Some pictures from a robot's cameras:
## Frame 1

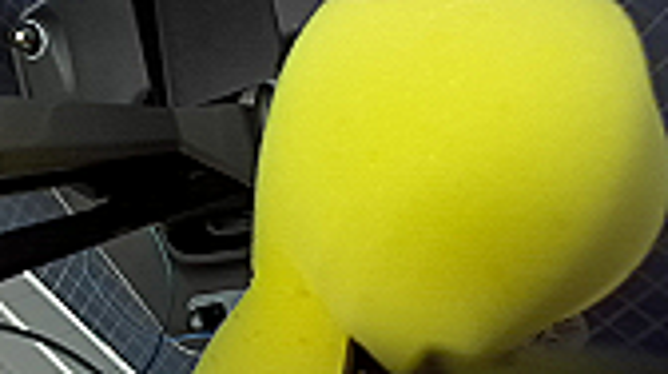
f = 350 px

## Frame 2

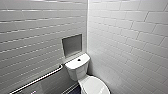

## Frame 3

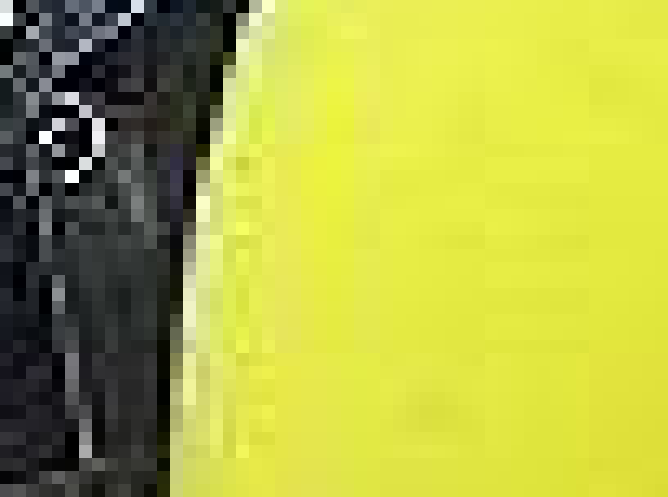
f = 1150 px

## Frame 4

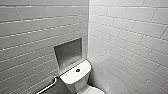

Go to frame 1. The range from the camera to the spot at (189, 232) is forty-five centimetres.
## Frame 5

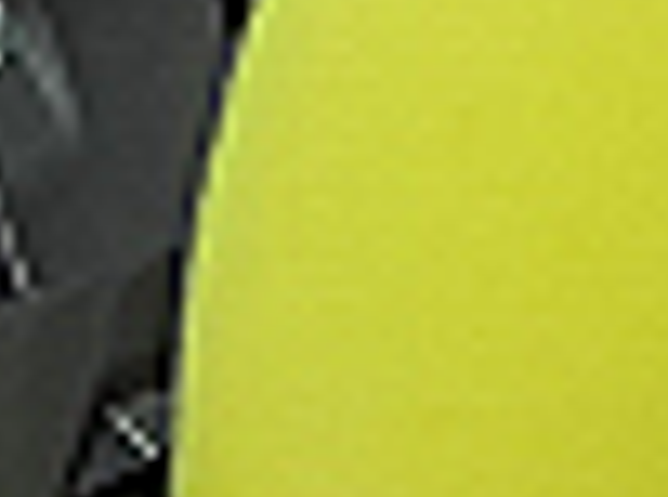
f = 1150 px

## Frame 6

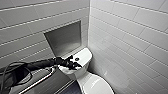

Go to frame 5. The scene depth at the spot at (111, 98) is sixty-nine centimetres.
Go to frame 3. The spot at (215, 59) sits sixty-eight centimetres from the camera.
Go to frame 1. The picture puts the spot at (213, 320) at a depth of forty-four centimetres.
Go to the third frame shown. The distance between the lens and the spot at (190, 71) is seventy centimetres.
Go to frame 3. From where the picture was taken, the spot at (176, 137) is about seventy-one centimetres away.
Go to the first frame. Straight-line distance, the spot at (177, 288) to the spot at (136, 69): thirty centimetres.
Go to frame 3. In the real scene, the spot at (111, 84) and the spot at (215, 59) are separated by nine centimetres, point to point.
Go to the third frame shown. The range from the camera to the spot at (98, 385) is seventy-six centimetres.
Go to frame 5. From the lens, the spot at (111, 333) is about twenty-nine centimetres away.
